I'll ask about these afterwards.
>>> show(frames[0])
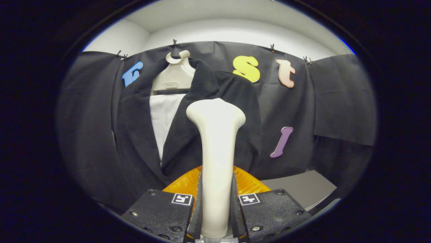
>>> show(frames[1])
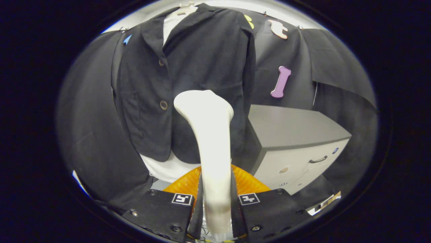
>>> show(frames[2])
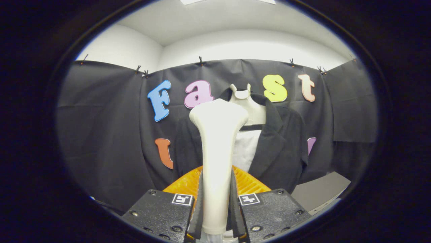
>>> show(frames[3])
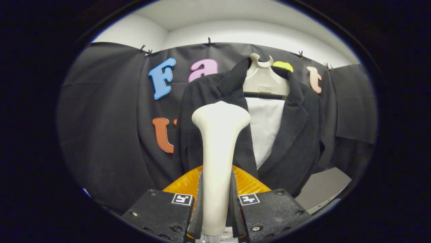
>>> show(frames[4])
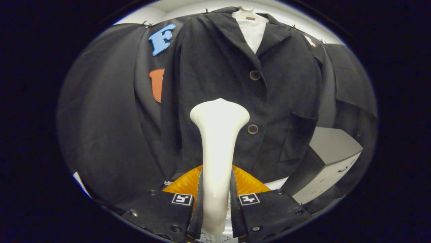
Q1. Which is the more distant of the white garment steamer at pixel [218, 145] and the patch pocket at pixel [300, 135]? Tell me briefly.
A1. It's the patch pocket.

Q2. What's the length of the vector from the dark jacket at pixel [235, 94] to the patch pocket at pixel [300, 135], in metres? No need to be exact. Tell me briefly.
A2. Roughly 0.20m.

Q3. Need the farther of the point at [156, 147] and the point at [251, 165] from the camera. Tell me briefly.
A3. It's the point at [156, 147].

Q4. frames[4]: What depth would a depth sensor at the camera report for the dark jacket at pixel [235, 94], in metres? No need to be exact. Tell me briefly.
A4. Its depth is about 0.21m.

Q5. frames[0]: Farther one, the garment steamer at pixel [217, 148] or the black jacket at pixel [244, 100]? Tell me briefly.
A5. The black jacket, by depth.

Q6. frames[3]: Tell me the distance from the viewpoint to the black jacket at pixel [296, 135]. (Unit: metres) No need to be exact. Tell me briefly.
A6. Looks like 0.20m.

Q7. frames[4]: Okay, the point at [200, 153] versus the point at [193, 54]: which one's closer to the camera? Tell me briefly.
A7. It's the point at [193, 54].

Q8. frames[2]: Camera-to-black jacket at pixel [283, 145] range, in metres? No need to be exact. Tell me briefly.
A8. It's roughly 0.25m from the lens.

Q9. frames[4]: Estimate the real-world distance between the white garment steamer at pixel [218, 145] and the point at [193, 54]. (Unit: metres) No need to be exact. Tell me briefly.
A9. Roughly 0.22m in a straight line.

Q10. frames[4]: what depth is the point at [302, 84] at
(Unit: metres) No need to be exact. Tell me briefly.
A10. 0.19m, roughly.

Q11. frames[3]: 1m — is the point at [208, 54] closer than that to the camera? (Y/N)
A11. Y

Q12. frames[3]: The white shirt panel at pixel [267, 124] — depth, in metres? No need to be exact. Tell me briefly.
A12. I'd say 0.22m.

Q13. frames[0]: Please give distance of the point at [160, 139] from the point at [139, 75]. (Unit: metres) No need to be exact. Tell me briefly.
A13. Roughly 0.78m in a straight line.

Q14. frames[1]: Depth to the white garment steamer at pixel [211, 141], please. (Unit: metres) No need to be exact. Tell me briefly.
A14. It's 0.12m away.

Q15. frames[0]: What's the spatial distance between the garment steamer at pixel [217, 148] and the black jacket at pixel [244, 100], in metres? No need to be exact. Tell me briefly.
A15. I get 0.17m.

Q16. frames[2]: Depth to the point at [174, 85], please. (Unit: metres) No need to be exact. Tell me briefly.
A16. 0.77m.

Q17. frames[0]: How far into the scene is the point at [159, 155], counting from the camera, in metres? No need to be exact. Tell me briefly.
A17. Estimated at 0.21m.

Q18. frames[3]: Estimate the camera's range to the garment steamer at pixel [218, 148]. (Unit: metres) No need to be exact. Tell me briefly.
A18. Somewhere near 0.12m.

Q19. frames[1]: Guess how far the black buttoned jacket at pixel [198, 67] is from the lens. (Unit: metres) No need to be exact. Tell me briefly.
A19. Approximately 0.22m.

